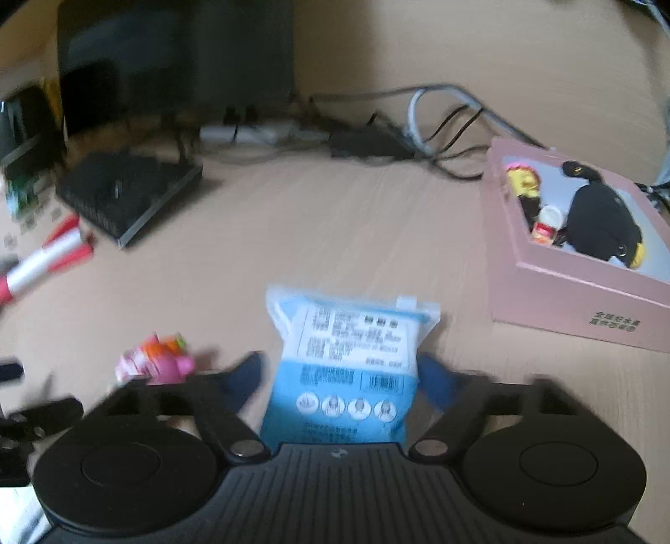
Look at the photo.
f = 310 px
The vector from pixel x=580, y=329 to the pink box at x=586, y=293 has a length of 3.6 cm.
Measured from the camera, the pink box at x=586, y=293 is 14.9 cm away.
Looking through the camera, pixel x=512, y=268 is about 16.3 cm away.
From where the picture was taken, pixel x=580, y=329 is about 16.9 cm away.
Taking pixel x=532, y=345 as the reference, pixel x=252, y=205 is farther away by 13.6 cm.
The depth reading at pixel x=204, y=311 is 21.0 cm.
